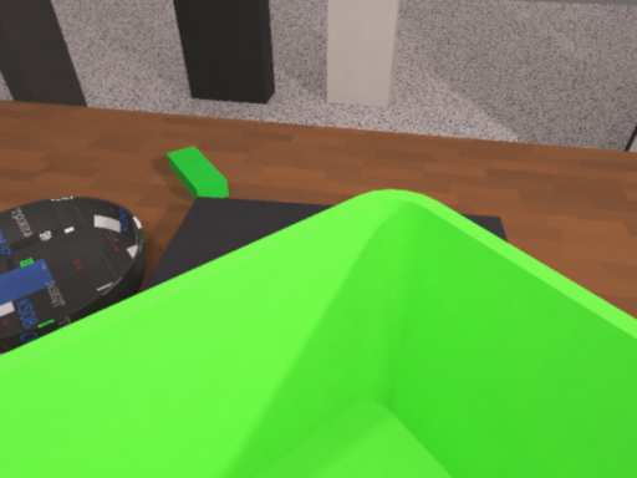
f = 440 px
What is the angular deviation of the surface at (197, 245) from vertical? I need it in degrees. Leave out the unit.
90

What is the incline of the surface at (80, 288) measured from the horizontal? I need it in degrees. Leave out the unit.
0

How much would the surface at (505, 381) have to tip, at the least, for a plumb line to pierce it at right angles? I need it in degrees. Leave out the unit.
90

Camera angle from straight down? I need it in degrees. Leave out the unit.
51

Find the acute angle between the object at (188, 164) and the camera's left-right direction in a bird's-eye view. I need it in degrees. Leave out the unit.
56

